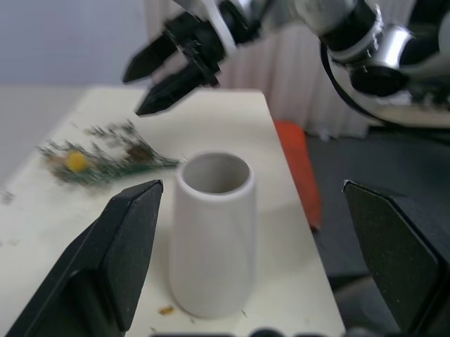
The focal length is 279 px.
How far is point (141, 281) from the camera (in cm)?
8.1
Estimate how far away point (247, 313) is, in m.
0.244
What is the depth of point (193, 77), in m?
0.259
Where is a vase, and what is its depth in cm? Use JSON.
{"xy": [210, 231], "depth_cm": 18.5}
